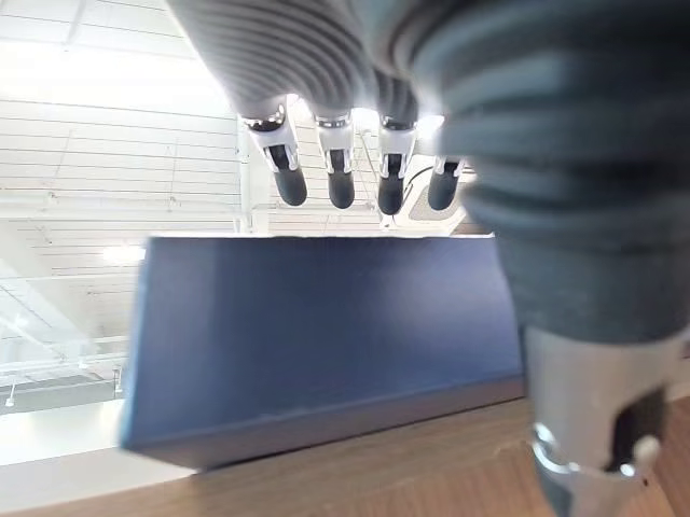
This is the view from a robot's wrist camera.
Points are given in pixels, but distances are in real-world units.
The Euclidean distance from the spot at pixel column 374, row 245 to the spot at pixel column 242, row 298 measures 1.6 in.
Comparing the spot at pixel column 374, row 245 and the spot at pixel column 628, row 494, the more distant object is the spot at pixel column 374, row 245.
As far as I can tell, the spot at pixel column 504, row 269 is 2.6 in from the camera.
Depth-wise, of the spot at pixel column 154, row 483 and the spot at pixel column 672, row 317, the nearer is the spot at pixel column 672, row 317.
